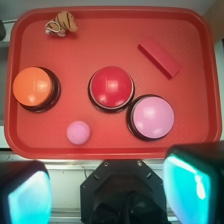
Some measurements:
The camera is separated from the orange button seen at (32, 87) by 25.9 cm.
From the lens, the spot at (20, 143) is about 27.8 cm away.
The estimated depth of the spot at (11, 25) from the camera is 31.4 cm.
The spot at (64, 115) and the orange button seen at (32, 87) sit about 7.4 cm from each other.
From the viewpoint of this photo, the spot at (64, 115) is 29.0 cm away.
Going straight from the spot at (118, 74) to the spot at (20, 143) covers 22.1 cm.
When the spot at (118, 74) and the spot at (65, 36) are compared by camera distance, the farther is the spot at (65, 36).
